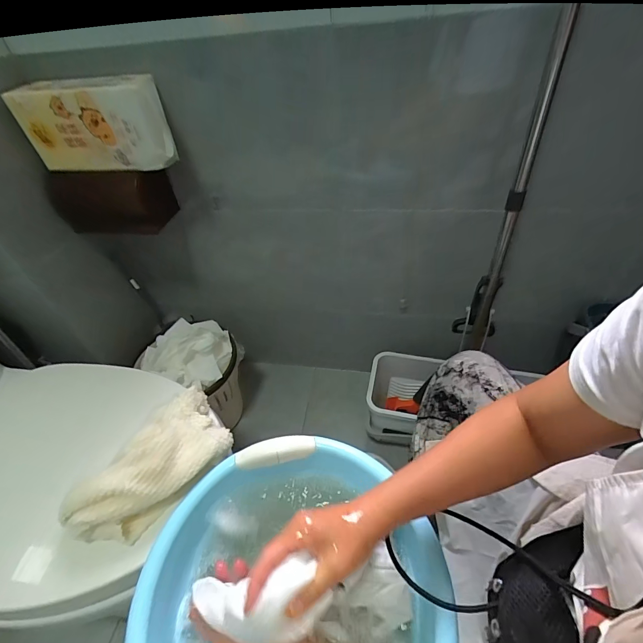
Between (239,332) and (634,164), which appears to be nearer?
(634,164)

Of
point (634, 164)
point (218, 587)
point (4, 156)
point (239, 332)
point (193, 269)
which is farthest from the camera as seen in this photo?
point (239, 332)

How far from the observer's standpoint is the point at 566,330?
818 mm

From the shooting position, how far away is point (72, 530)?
1.363ft

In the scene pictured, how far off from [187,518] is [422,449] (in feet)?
1.374

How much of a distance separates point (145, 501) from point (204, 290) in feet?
2.261

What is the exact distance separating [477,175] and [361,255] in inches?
18.27

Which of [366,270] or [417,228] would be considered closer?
[417,228]

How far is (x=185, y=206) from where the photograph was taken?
0.810 m

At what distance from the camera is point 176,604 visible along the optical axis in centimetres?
42.3

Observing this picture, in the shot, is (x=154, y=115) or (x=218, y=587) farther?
(x=154, y=115)

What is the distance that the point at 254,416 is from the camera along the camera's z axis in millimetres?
1195

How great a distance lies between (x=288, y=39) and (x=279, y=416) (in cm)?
105.6

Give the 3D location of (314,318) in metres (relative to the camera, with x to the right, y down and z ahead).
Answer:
(-0.022, -0.010, 1.036)

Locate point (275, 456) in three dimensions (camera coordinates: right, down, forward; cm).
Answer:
(-6.5, 19.0, 48.7)

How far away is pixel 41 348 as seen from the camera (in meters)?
0.847

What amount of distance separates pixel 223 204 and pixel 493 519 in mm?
791

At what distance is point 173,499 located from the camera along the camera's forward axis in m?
0.471

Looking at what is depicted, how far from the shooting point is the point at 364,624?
0.402 metres

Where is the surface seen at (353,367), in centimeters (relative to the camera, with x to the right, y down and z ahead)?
(10.7, 15.4, 116.2)

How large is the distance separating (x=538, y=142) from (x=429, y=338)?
2.067 ft

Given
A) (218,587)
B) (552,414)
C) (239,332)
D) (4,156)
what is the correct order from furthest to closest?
(239,332) > (4,156) > (218,587) > (552,414)

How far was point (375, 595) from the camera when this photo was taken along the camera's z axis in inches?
15.59
